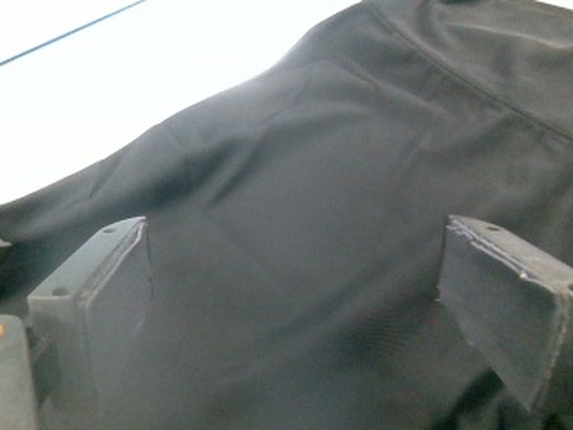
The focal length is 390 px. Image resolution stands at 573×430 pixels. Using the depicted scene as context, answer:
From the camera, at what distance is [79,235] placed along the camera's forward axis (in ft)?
0.552

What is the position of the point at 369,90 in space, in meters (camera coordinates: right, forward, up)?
(0.047, 0.223, 0.070)

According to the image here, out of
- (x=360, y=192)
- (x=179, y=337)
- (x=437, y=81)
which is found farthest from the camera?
(x=437, y=81)

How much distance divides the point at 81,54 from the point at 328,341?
0.801ft

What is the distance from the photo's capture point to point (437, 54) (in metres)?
0.242

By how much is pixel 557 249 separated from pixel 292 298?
0.108m

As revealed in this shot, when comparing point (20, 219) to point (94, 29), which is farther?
point (94, 29)

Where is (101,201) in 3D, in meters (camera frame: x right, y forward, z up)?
(-0.087, 0.178, 0.006)

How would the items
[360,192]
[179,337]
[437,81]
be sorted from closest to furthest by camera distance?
1. [179,337]
2. [360,192]
3. [437,81]

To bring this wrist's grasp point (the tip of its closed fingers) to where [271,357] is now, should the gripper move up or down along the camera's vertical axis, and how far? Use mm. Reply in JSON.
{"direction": "down", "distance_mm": 44}

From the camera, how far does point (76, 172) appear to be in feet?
0.614

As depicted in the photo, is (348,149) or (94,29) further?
(94,29)

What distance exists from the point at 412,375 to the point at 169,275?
0.098 meters

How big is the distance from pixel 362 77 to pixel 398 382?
167mm

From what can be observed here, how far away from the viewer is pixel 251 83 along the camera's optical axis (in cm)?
23.0

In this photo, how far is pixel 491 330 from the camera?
0.273ft

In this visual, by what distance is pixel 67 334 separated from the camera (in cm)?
6.2

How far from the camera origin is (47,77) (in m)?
0.237

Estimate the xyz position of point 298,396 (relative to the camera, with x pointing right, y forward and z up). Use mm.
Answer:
(4, 130, -60)

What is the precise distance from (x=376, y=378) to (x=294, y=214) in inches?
2.91

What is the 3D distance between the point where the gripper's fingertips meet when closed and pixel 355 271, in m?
0.054

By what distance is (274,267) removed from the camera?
15.8 centimetres

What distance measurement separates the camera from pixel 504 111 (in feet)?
0.691

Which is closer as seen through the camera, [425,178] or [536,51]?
[425,178]

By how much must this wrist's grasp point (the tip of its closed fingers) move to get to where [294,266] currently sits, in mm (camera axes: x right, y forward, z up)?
(2, 46, -14)

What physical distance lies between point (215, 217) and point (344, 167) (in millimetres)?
66

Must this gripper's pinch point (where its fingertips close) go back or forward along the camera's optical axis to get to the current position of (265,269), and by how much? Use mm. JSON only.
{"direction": "forward", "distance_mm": 45}
